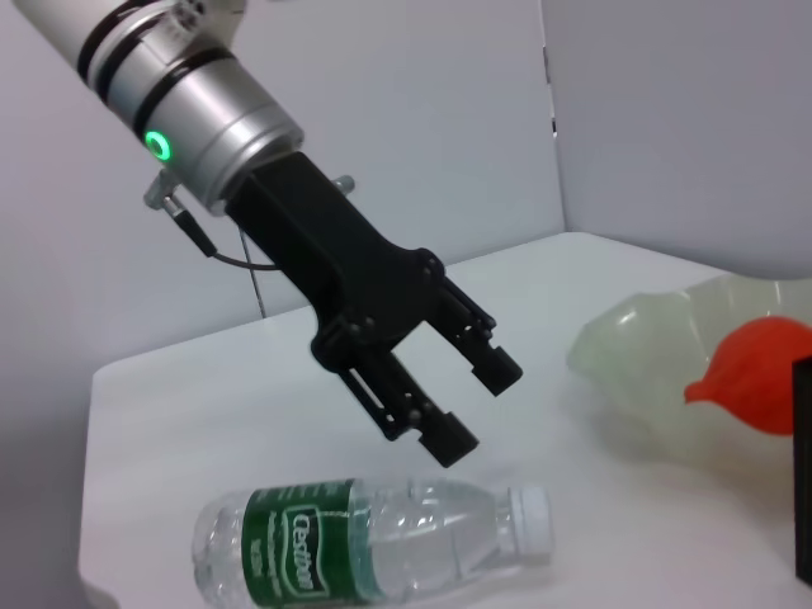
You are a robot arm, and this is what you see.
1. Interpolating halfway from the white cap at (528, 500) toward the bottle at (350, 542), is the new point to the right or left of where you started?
left
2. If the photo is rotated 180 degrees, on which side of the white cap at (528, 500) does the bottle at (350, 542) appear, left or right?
right
